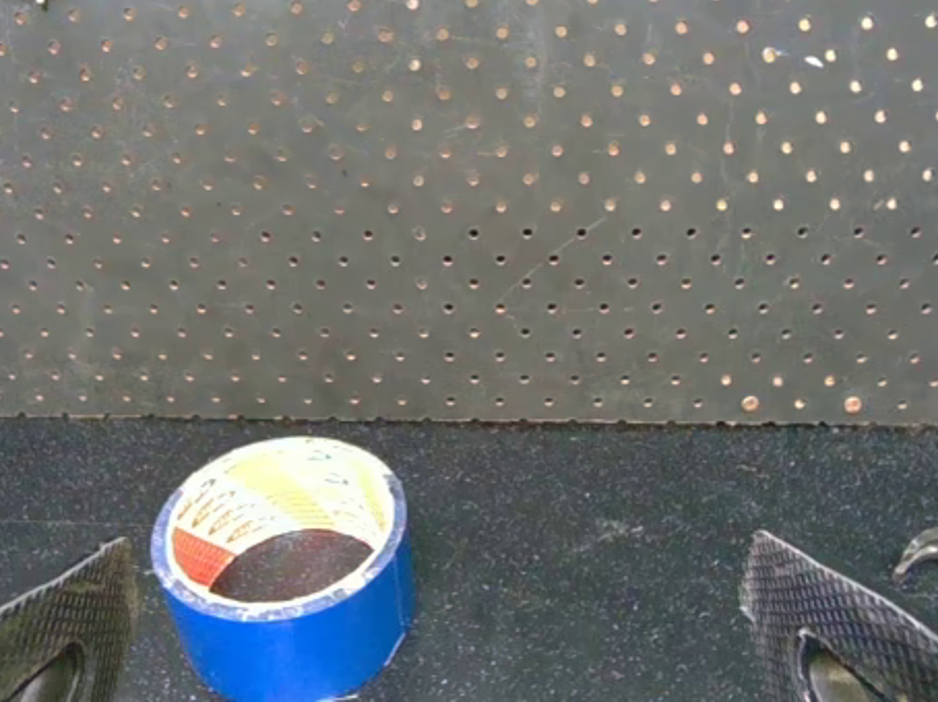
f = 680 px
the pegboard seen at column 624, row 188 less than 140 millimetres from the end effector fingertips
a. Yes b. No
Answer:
b
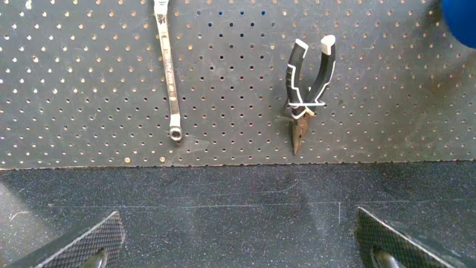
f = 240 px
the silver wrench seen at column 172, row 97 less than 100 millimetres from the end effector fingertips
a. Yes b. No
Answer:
b
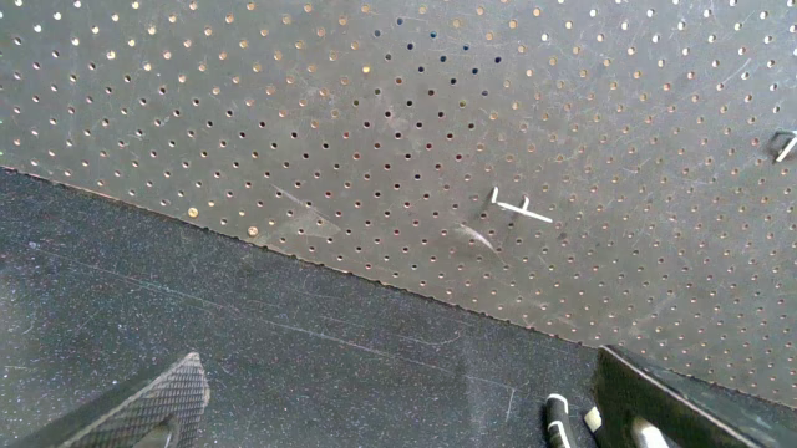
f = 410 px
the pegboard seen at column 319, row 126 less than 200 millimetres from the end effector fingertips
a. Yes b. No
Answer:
b
